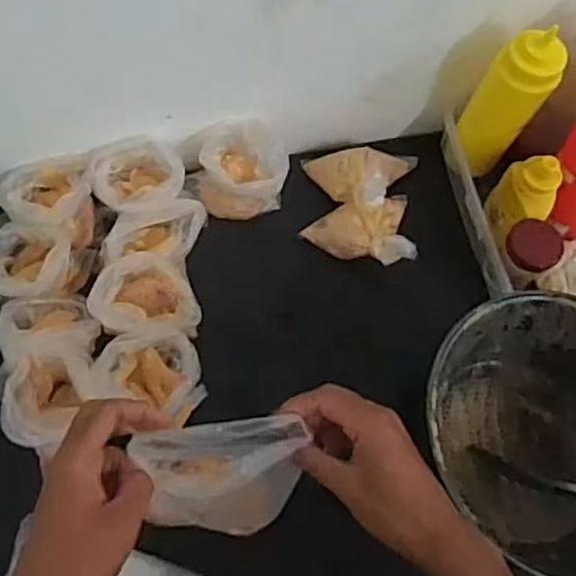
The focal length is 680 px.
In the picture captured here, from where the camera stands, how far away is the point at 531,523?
0.729 m

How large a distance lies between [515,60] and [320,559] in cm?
58.6

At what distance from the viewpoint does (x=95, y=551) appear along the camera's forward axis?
419 millimetres

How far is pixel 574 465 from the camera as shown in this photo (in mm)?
739

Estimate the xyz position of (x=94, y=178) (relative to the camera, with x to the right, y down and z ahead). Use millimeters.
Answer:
(-222, -128, 745)

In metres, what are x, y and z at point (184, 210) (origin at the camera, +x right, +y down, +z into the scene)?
(-0.115, -0.089, 0.731)

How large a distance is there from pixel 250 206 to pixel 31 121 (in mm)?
305

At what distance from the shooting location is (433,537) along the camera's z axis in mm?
476

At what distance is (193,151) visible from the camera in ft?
2.517

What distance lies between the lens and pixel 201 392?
753mm

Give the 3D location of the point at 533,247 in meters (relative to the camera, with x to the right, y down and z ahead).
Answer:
(0.253, -0.049, 0.727)

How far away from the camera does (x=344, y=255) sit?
78.5 cm

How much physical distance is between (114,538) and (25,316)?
36.1cm

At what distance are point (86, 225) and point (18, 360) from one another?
185 millimetres

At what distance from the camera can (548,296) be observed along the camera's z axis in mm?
653

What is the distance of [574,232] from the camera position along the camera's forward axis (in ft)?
2.597
